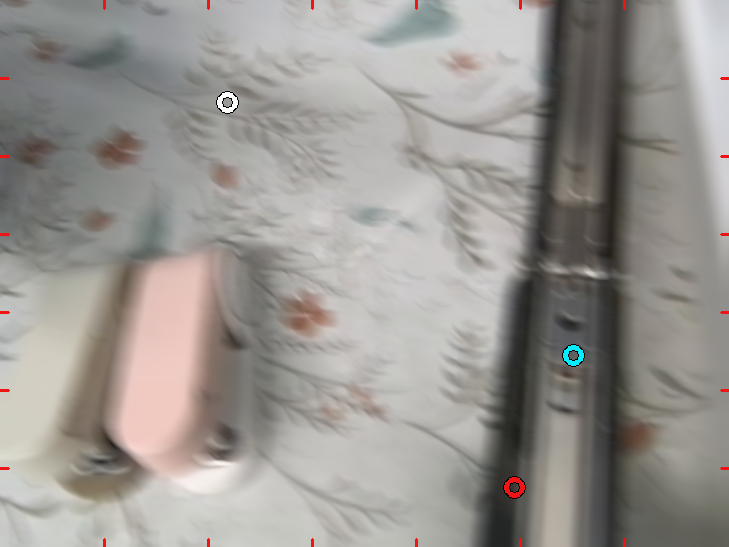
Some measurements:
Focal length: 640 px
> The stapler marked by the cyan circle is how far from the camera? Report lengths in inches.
5.9 inches
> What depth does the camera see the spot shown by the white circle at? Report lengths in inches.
9.7 inches
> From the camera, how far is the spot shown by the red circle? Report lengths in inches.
5.8 inches
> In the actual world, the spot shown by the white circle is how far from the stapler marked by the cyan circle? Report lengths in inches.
6.3 inches
